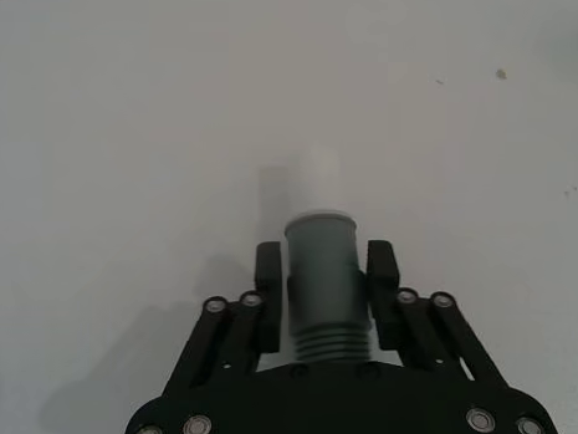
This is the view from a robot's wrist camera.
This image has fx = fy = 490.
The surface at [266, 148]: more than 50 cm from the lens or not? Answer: No
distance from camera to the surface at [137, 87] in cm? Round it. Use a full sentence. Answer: The surface at [137, 87] is at a depth of 24 cm.
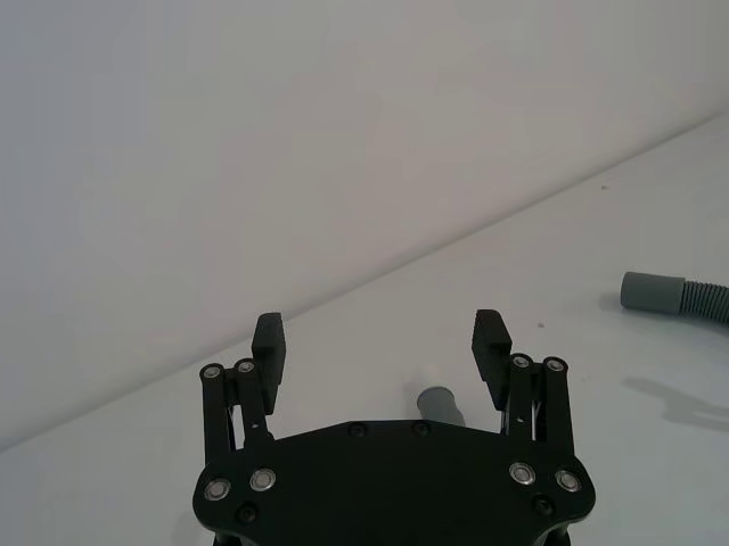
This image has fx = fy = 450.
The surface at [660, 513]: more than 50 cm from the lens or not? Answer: No
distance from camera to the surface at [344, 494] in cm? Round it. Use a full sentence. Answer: The surface at [344, 494] is at a depth of 10 cm.
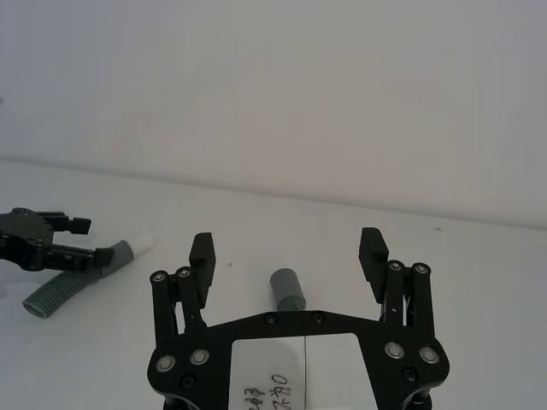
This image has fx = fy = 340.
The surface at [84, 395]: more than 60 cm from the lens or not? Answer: No
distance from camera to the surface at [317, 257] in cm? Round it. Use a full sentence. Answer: The surface at [317, 257] is at a depth of 38 cm.
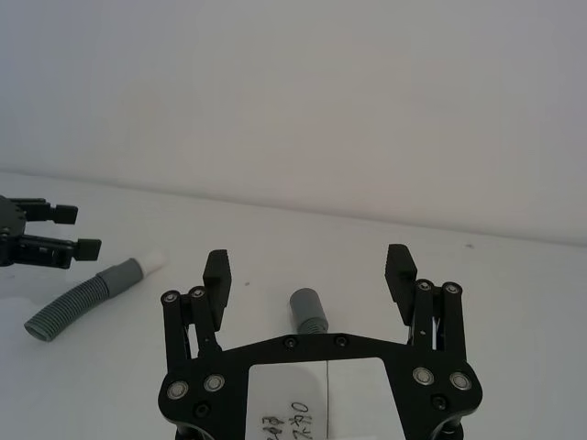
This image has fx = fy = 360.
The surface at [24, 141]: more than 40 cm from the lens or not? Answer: Yes
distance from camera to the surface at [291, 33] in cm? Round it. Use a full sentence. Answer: The surface at [291, 33] is at a depth of 38 cm.
